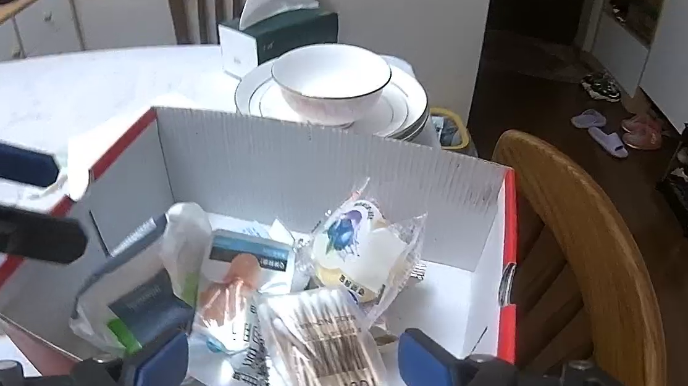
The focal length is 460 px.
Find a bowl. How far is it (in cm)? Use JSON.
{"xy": [330, 82], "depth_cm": 45.9}
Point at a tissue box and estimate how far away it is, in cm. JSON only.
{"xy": [282, 32], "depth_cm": 54.9}
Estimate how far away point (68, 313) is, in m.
0.30
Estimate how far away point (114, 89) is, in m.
0.61
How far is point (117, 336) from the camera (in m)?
0.28
